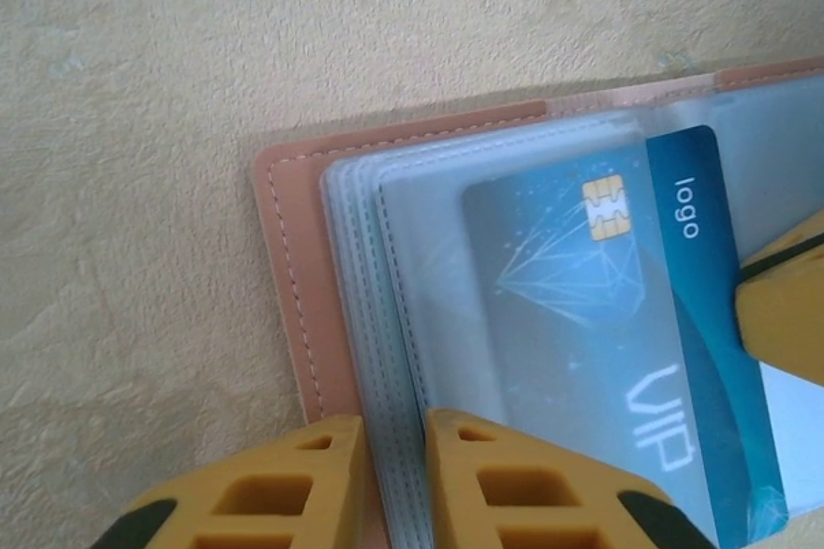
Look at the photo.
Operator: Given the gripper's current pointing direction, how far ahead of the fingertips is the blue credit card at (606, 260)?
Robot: 1.7 cm.
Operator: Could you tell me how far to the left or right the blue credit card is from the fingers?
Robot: Right 4.0 cm.
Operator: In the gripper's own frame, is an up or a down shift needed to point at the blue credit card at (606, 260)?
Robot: Up.
